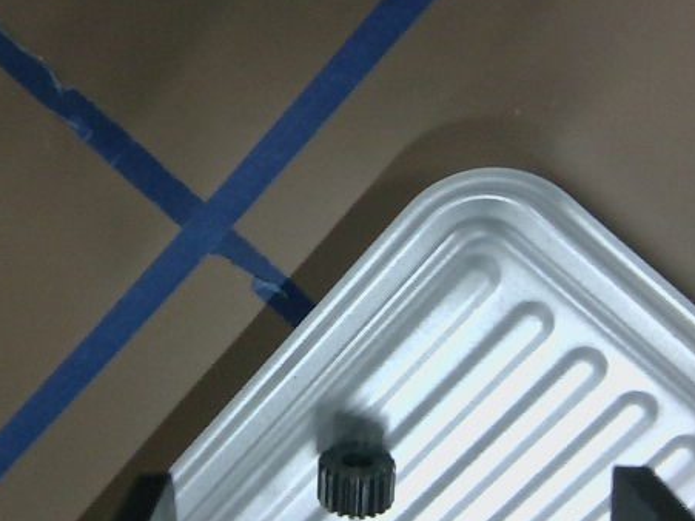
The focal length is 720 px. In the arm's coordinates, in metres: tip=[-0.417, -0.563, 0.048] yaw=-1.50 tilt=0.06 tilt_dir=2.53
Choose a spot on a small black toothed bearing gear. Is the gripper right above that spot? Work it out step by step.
Small black toothed bearing gear: at (355, 467)
Going straight down, the gripper lands at: (383, 406)
Gap right in the image ≈ -0.008 m
Gap up in the image ≈ -0.014 m
Image right, in the arm's axes = (cos(yaw), sin(yaw)) = (cos(-1.50), sin(-1.50)) = (0.071, -0.997)
Image up, in the arm's axes = (-sin(yaw), cos(yaw)) = (0.997, 0.071)
Move = gap right × image right + gap up × image up = -0.008 × (0.071, -0.997) + (-0.014) × (0.997, 0.071) = (-0.015, 0.007) m
Target = tip + move = (-0.417, -0.563) + (-0.015, 0.007) = (-0.432, -0.556) m
Length of the move = √((-0.015)² + 0.007²) = 0.017 m
Lined up (within 0.02 m)? 0.017 < 0.02, so yes
